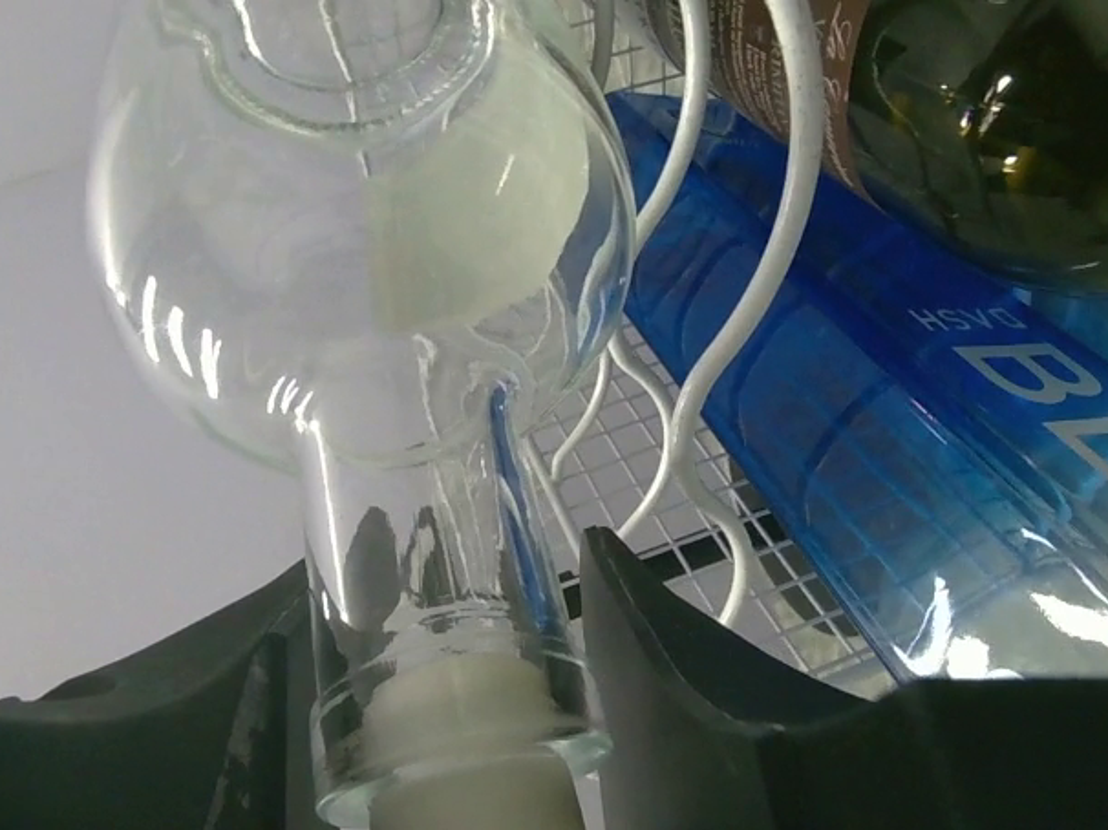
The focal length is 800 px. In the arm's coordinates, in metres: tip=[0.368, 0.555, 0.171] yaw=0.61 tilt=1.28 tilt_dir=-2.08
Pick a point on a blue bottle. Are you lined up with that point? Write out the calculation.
Blue bottle: at (1026, 520)
Where the gripper would land if it went straight down: (970, 373)
Offset right in the image: about 0.030 m
Offset up in the image: about 0.007 m, ignoring height (the point only appears below the landing spot because of the viewpoint)
Image right, in the arm's axes = (cos(yaw), sin(yaw)) = (cos(0.61), sin(0.61)) = (0.820, 0.573)
Image up, in the arm's axes = (-sin(yaw), cos(yaw)) = (-0.573, 0.820)
Move = offset right * image right + offset up * image up = 0.030 * (0.820, 0.573) + 0.007 * (-0.573, 0.820) = (0.021, 0.023) m
Target = tip + move = (0.368, 0.555) + (0.021, 0.023) = (0.389, 0.578) m
Length of the move = sqrt(0.021^2 + 0.023^2) = 0.031 m
Lined up (within 0.02 m)? 0.031 >= 0.02, so no
